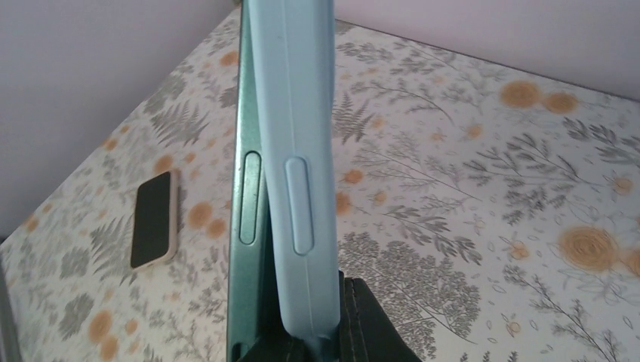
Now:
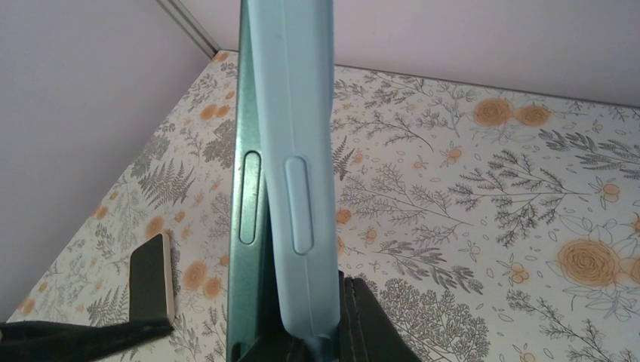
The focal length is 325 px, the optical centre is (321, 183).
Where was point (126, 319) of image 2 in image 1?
[128, 247]
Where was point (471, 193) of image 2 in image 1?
[485, 170]
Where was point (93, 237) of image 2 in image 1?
[100, 167]
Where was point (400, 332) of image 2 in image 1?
[395, 291]
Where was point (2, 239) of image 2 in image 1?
[11, 156]
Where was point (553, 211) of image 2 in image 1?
[563, 197]
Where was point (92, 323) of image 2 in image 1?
[94, 247]
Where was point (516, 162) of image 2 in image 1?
[535, 146]
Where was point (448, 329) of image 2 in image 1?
[442, 292]
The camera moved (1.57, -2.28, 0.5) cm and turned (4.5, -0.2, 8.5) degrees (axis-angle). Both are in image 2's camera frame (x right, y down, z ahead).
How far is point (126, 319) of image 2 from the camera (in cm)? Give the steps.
In image 1: (128, 247)
Lens distortion: small
Corrected for the turn = (128, 247) rotated by (-4.5, 0.2, -8.5) degrees = (139, 302)
Disparity in y = 302 - 319 = -17 px
Pixels from centre = 302 - 183 = 119 px
Depth = (focal length * move down - pixels from centre * move ahead) / disparity = (325 * (-2.28) - 119 * 0.5) / (-17) = (-741 - 59.5) / (-17) = -800.5 / (-17) = 47.1 cm
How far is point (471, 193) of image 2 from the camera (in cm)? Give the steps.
In image 1: (485, 170)
Lens distortion: small
Corrected for the turn = (485, 170) rotated by (-4.5, 0.2, -8.5) degrees = (484, 171)
Disparity in y = 171 - 193 = -22 px
Pixels from centre = 171 - 183 = -12 px
Depth = (focal length * move down - pixels from centre * move ahead) / disparity = (325 * (-2.28) - (-12) * 0.5) / (-22) = (-741 - (-6)) / (-22) = -735 / (-22) = 33.4 cm
